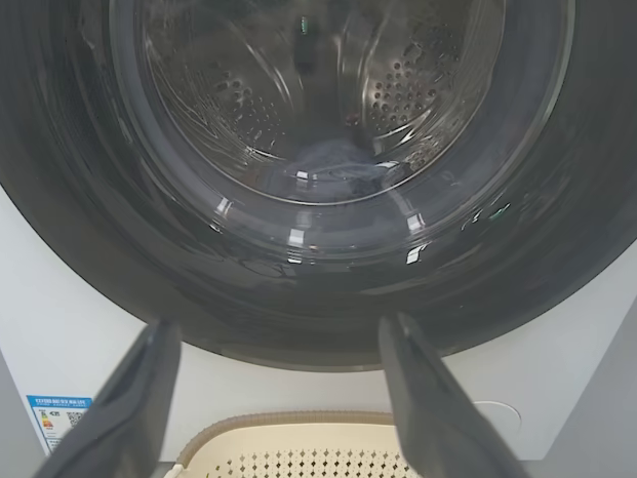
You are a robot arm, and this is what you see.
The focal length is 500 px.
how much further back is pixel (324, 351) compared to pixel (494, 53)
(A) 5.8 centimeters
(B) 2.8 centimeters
(A) 5.8 centimeters
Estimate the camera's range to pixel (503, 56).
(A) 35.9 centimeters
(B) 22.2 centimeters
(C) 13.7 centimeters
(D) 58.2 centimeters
(A) 35.9 centimeters
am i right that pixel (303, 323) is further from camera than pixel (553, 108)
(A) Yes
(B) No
(A) Yes
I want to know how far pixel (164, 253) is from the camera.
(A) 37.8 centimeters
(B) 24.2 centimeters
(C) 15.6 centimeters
(A) 37.8 centimeters
